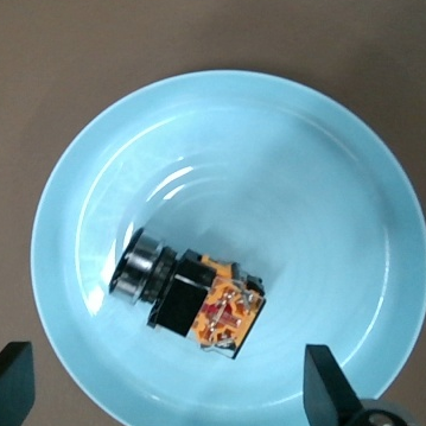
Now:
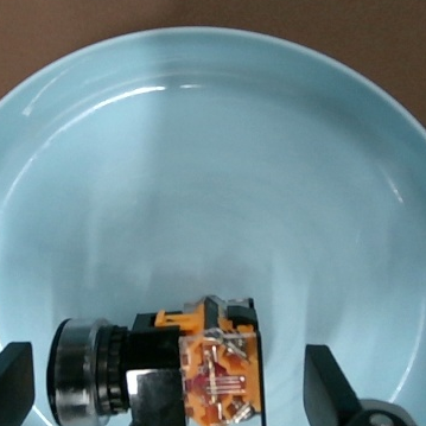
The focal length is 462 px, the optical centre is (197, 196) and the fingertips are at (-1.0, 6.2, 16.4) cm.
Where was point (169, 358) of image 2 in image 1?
[203, 285]
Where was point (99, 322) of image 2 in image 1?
[164, 241]
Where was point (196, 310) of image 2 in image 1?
[226, 266]
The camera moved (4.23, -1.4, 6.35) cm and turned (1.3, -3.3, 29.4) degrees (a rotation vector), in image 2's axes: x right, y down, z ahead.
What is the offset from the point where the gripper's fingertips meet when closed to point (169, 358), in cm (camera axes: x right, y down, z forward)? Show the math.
Same point in image 1: (203, 285)
Lens distortion: small
Without the rotation = (203, 285) rotated by (-1.3, 3.3, -29.4) degrees = (275, 275)
Disparity in x = 275 - 169 = 106 px
Pixels from centre = 275 - 197 = 78 px
Depth = (focal length * move right - pixels from centre * move ahead) / disparity = (462 * 4.23 - 78 * 6.35) / 106 = (1954.26 - 495.3) / 106 = 1458.96 / 106 = 13.8 cm
Right of the camera = (x - centre x) * depth / focal length = (169 - 197) * 13.8 / 462 = -0.8 cm
Down from the camera = (y - centre y) * depth / focal length = (358 - 196) * 13.8 / 462 = 4.8 cm
Offset = (right, down, depth) - fingertips = (-0.8, 4.8, 13.8) - (-1.0, 6.2, 16.4) = (0.2, -1.4, -2.6) cm
Is that point where the fingertips would close? maybe
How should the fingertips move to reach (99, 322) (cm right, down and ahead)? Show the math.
Same point in image 1: (164, 241)
Lens distortion: small
Without the rotation = (164, 241) rotated by (-1.3, 3.3, -29.4) degrees = (218, 255)
Disparity in x = 218 - 99 = 119 px
Pixels from centre = 218 - 197 = 21 px
Depth = (focal length * move right - pixels from centre * move ahead) / disparity = (462 * 4.23 - 21 * 6.35) / 119 = (1954.26 - 133.35) / 119 = 1820.91 / 119 = 15.3 cm
Right of the camera = (x - centre x) * depth / focal length = (99 - 197) * 15.3 / 462 = -3.2 cm
Down from the camera = (y - centre y) * depth / focal length = (322 - 196) * 15.3 / 462 = 4.2 cm
Offset = (right, down, depth) - fingertips = (-3.2, 4.2, 15.3) - (-1.0, 6.2, 16.4) = (-2.2, -2.0, -1.1) cm
Is that point where the fingertips would close? no
